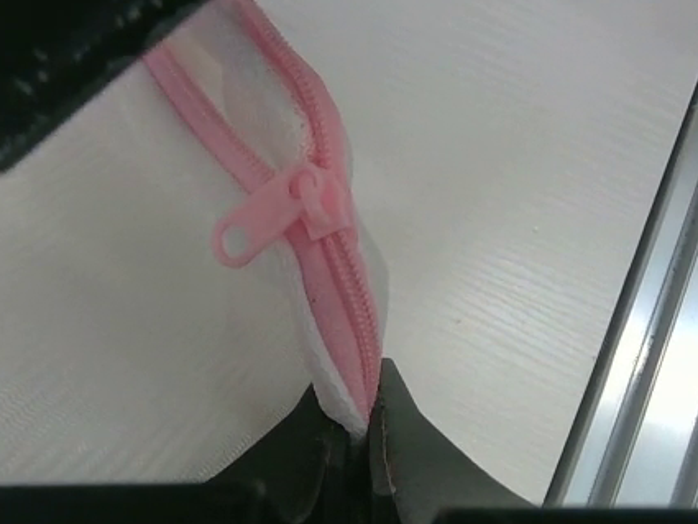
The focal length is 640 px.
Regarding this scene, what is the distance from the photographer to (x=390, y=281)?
0.814ft

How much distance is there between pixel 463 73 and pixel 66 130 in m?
0.164

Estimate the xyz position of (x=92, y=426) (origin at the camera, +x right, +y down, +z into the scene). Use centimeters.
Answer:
(-9.5, 6.1, 23.4)

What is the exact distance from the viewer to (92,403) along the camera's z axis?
0.236 metres

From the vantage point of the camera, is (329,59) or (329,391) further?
(329,59)

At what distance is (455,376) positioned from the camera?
0.789 ft

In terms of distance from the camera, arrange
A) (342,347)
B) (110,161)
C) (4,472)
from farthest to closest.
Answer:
(110,161), (4,472), (342,347)

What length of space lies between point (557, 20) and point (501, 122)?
0.058 metres

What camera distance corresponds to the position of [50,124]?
0.179 feet

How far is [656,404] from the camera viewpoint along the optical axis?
0.801 ft

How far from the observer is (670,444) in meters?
0.240

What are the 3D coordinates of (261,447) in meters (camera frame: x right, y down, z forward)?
(-0.013, 0.027, 0.091)

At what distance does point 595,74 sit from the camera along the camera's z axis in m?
0.281

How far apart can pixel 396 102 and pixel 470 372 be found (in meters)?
0.114

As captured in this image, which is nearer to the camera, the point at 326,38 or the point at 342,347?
the point at 342,347

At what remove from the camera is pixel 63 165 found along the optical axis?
253 millimetres

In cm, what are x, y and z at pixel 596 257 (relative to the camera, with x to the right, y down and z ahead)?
(10.0, -0.2, 25.8)

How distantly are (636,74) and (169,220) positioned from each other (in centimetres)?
20.9

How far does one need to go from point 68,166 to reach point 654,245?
0.238 meters

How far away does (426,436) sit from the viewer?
3.76 inches

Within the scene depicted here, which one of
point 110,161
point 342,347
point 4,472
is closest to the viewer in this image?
point 342,347

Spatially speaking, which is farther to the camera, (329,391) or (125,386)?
(125,386)

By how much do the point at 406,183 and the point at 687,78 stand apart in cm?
13.9
